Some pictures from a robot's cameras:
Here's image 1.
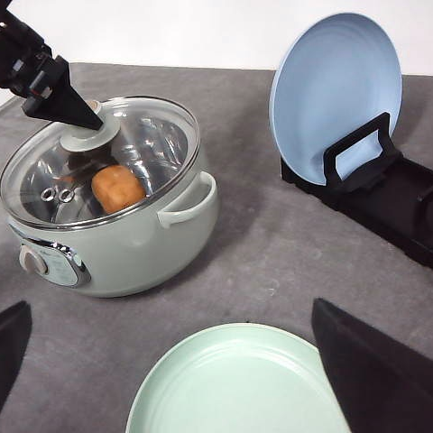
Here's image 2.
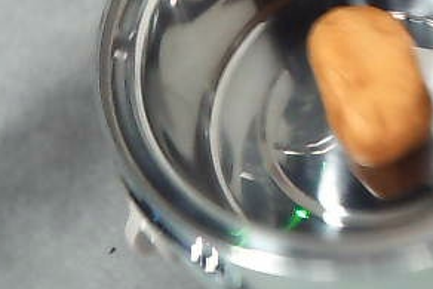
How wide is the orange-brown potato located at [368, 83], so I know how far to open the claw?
0.049m
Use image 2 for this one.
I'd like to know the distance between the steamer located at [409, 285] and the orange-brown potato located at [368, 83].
0.108m
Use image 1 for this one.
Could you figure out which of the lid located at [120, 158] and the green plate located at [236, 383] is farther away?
the lid
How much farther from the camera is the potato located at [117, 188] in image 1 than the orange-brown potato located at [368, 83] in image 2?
0.168m
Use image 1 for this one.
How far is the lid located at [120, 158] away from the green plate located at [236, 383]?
0.320m
